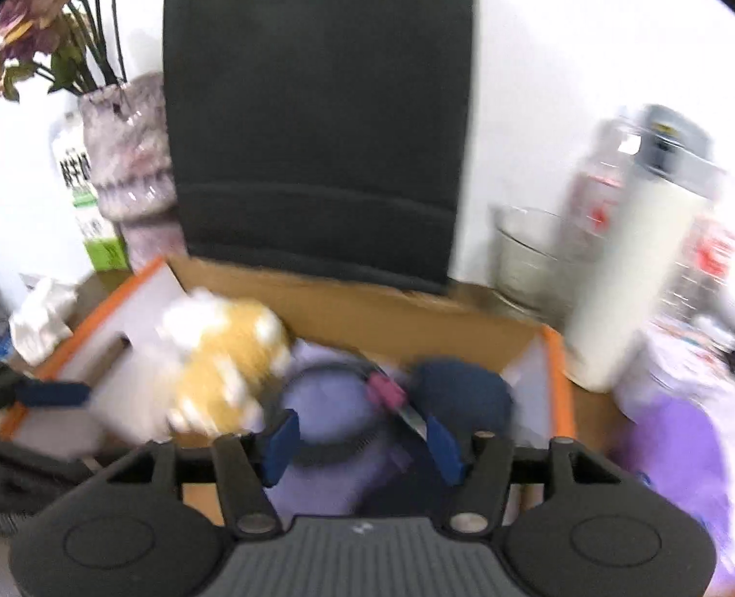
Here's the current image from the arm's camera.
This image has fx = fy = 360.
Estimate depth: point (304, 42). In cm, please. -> 19.8 cm
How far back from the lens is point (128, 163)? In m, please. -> 0.277 m
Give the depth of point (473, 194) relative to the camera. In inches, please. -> 13.2 in
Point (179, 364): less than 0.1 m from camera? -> no
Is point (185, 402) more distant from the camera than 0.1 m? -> yes
